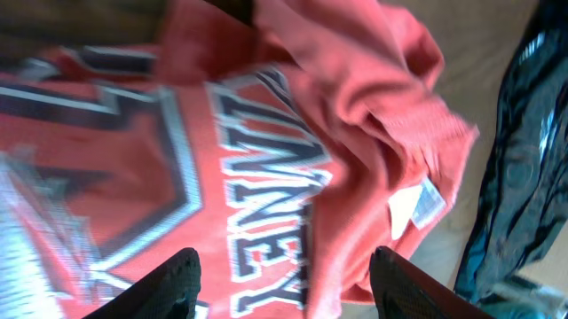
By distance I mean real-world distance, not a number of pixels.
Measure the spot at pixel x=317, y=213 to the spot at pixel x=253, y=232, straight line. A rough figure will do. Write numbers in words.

three centimetres

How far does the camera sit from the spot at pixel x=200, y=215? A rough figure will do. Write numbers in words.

eleven centimetres

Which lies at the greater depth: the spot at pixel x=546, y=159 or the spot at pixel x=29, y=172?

the spot at pixel x=546, y=159

